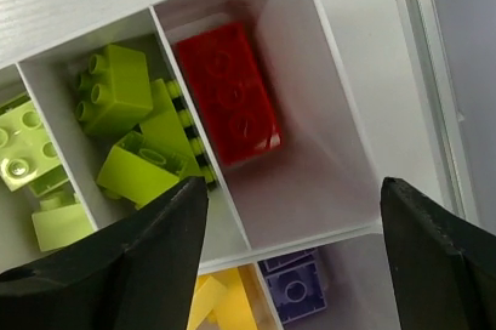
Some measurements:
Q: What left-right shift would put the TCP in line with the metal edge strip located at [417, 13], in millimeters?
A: Right by 84mm
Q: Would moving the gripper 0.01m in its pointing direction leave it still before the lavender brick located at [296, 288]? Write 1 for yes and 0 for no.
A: 1
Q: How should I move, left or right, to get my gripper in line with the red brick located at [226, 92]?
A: Left
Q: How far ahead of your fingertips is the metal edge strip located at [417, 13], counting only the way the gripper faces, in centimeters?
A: 18.6cm
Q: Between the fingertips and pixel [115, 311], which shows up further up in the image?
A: The fingertips
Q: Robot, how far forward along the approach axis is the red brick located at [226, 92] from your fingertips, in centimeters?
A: 8.4cm
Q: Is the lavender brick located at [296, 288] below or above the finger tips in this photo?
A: Below
